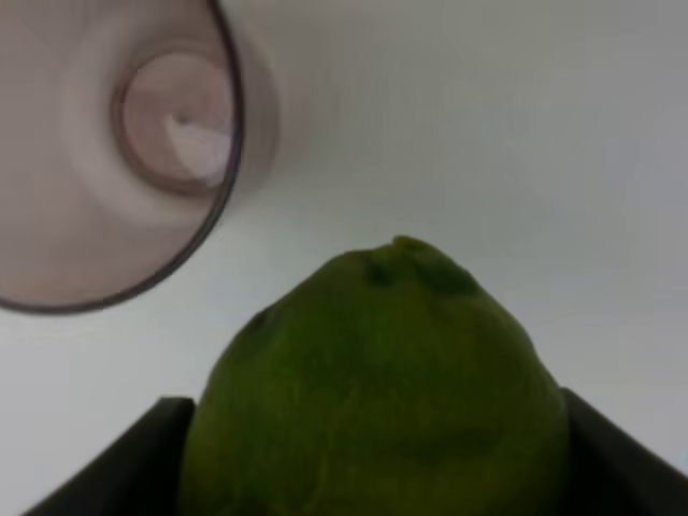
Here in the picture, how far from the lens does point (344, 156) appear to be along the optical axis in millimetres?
212

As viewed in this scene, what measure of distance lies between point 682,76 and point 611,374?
4.02 inches

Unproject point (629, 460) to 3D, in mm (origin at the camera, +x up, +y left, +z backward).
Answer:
(-30, -44, -100)

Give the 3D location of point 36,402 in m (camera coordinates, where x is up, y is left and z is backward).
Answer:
(-0.048, 0.105, -0.225)

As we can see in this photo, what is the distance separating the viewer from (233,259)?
0.217 meters

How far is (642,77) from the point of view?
0.210m

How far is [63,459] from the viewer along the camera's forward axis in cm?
9.4

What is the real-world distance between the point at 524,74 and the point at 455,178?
0.039m

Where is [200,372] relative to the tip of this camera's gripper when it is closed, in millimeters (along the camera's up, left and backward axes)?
(-7, 54, -105)

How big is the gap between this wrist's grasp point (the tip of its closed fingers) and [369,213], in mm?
107

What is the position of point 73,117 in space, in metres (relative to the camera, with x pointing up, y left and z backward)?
(0.044, 0.082, -0.199)

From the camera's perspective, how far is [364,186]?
0.214 metres

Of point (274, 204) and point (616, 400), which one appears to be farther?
point (274, 204)

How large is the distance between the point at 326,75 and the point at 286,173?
0.110 feet

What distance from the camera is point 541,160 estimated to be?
21.4cm

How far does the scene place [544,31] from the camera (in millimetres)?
206

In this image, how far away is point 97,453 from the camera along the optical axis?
3.97 inches

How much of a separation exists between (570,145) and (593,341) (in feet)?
0.224

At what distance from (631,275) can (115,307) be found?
0.578 ft

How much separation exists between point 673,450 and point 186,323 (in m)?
0.163

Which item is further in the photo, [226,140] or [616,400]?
[226,140]

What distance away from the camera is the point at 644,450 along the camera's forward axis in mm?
101

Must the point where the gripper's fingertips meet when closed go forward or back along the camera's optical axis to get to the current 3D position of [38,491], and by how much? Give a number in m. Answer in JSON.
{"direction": "back", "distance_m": 0.034}

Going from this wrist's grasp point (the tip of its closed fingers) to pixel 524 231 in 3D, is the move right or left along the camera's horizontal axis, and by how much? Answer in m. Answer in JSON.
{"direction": "right", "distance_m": 0.057}
